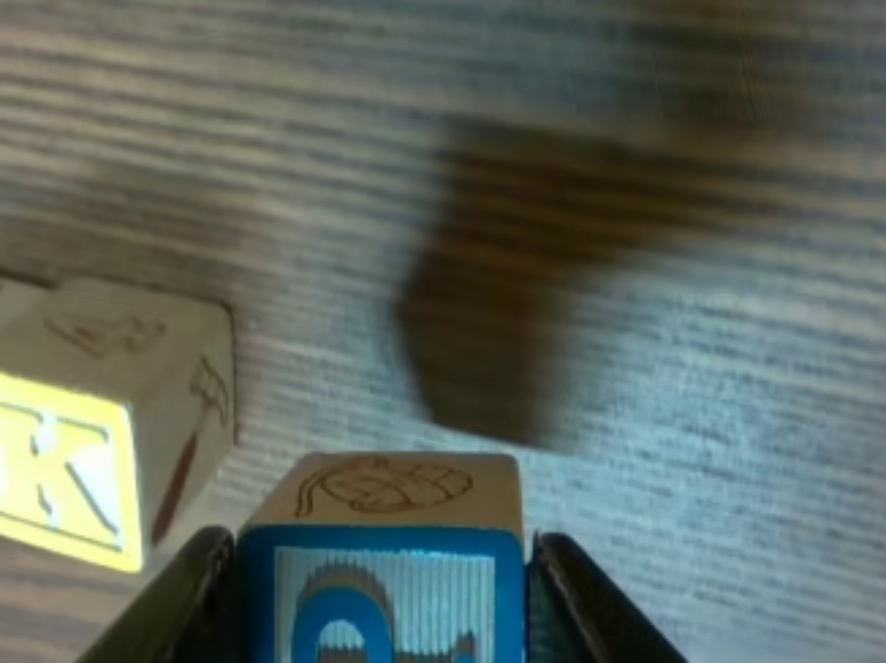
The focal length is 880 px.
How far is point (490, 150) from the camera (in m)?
0.118
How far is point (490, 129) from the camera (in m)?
0.117
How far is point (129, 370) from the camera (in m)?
0.122
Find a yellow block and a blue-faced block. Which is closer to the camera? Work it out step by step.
Yellow block: at (44, 436), depth ~ 12.2 cm
Blue-faced block: at (381, 542), depth ~ 8.7 cm
Comparison: 8.7 < 12.2
Answer: blue-faced block
